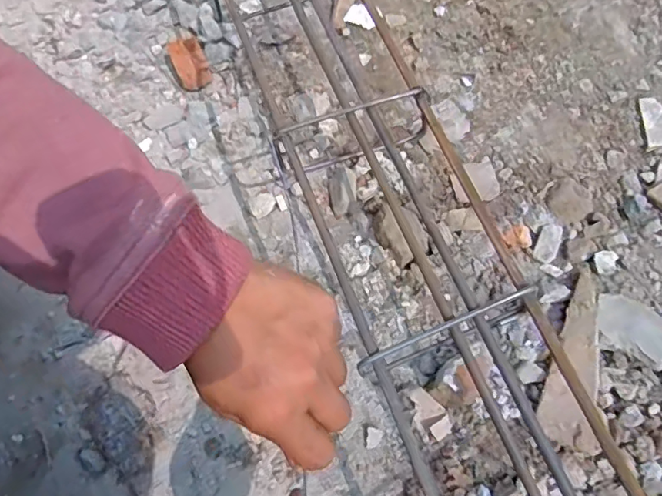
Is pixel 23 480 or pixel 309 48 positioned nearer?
pixel 23 480

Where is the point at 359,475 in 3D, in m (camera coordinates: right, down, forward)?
(0.028, 0.218, 0.493)

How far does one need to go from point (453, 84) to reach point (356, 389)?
42.7 cm

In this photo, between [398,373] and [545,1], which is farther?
[545,1]

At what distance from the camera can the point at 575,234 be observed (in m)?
0.597

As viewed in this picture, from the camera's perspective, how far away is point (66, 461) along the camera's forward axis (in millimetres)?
502

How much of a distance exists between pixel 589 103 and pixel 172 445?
633 millimetres

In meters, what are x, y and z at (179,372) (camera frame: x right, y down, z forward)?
(-0.157, 0.129, 0.536)

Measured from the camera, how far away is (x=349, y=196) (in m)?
0.628

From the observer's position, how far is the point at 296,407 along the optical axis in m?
0.241

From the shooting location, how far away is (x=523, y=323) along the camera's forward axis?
554 millimetres

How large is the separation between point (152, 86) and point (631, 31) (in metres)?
0.669

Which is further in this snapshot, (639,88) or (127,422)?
(639,88)

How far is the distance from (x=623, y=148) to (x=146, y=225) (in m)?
0.614

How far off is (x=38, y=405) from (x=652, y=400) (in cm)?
61.5

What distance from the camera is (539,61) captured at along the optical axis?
691 millimetres

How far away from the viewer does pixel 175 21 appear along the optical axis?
2.508 feet

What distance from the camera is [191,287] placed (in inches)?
9.27

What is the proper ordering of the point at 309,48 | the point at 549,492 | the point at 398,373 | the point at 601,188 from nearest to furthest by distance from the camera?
the point at 549,492 → the point at 398,373 → the point at 601,188 → the point at 309,48

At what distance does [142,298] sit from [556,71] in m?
0.644

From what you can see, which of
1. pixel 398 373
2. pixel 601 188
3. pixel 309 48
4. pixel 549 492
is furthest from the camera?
pixel 309 48

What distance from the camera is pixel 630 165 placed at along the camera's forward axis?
625mm

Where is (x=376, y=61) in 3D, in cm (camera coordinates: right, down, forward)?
(6.4, -26.2, 72.4)
